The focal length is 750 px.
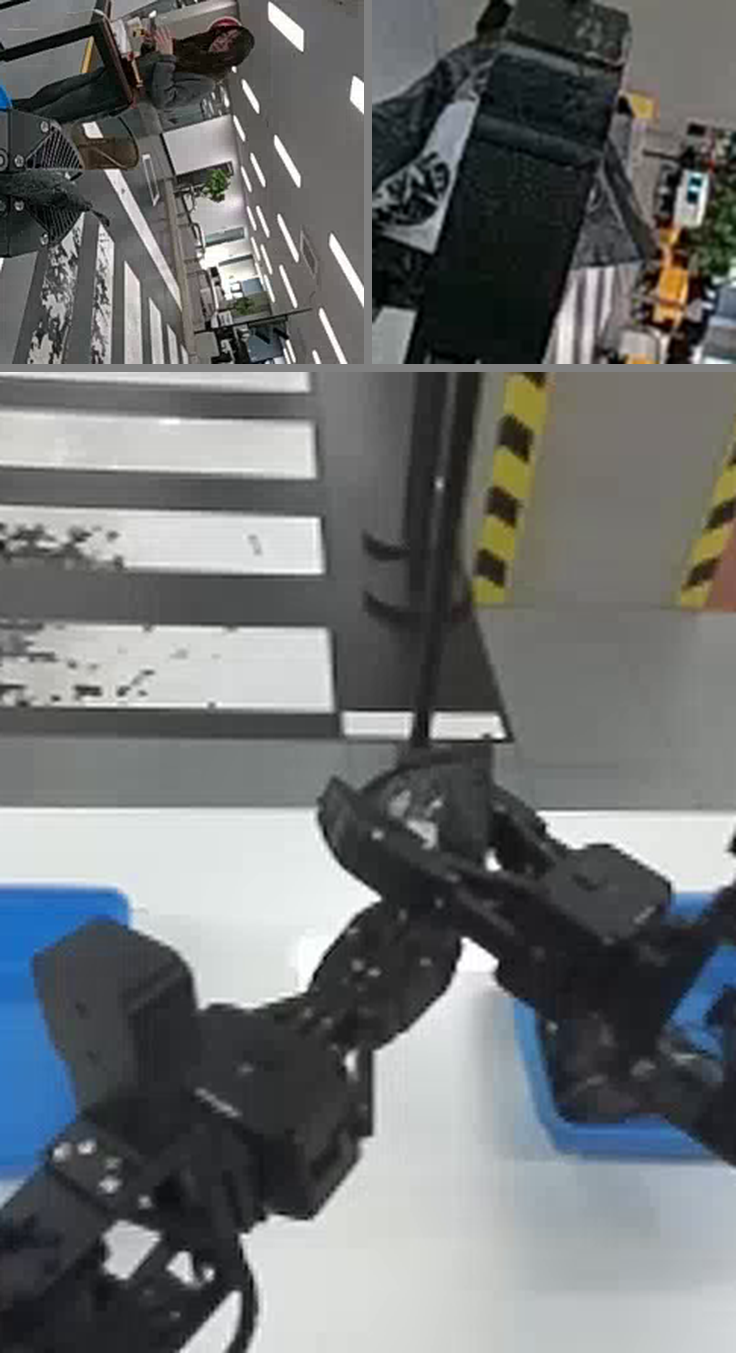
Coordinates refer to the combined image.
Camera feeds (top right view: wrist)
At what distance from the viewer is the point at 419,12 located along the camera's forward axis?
2.603 metres

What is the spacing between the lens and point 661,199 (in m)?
6.962

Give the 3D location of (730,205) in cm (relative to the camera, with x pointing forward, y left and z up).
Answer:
(674.3, -162.3, -22.3)

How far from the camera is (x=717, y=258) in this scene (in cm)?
678.3

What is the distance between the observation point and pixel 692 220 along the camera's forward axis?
6820 millimetres

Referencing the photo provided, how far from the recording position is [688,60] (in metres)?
2.504

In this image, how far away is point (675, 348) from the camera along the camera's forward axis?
6.771 metres

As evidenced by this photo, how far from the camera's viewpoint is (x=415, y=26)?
101.65 inches

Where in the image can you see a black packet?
(404,129)

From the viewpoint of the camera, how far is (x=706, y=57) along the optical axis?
247.3 centimetres

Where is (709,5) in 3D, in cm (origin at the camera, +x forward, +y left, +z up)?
(238.0, -49.8, 55.6)
